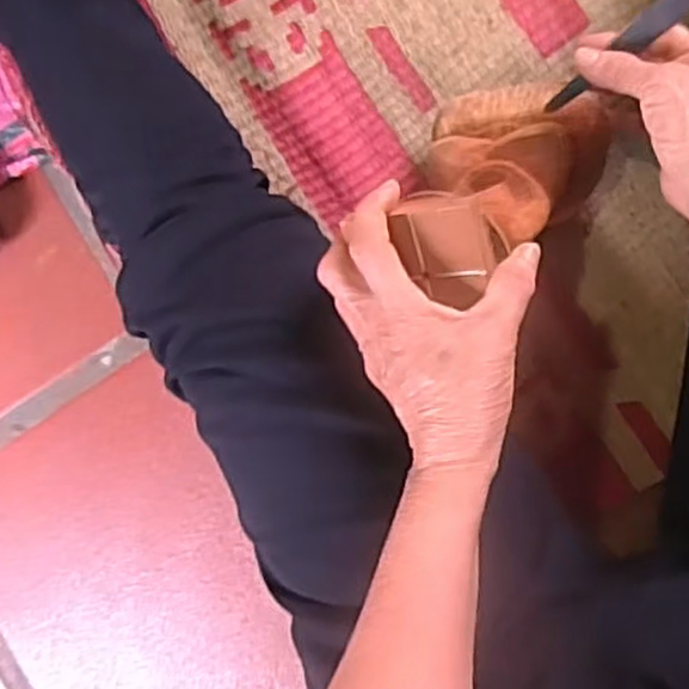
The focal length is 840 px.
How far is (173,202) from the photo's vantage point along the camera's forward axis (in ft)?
1.685

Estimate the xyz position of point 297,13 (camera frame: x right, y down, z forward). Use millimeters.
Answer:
(-34, -242, 599)

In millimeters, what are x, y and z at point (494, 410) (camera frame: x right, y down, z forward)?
(76, 32, 421)

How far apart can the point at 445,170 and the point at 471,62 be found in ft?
0.341

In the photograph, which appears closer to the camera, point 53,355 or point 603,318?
point 603,318

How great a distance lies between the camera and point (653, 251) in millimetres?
567

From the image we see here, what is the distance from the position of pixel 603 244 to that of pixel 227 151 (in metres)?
0.268

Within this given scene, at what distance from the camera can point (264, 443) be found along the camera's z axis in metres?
0.503

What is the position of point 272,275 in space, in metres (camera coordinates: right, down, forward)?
(-0.041, -0.043, 0.516)

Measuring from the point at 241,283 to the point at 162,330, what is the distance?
0.051 m

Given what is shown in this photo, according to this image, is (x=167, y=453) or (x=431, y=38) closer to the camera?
(x=431, y=38)

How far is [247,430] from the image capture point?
0.503 meters

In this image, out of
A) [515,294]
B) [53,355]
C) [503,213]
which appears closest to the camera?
[515,294]

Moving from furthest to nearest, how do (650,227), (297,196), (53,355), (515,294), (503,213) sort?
(53,355), (297,196), (650,227), (503,213), (515,294)

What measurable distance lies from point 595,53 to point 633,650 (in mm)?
314

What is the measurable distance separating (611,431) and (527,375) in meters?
0.072

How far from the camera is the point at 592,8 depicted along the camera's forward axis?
0.544 meters

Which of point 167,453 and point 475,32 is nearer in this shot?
point 475,32

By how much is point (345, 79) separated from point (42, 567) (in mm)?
445

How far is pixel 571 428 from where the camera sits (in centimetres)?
59.9

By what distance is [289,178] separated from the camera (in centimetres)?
62.2

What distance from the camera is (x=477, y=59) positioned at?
57.7 cm

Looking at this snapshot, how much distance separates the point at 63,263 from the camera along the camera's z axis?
67.5cm
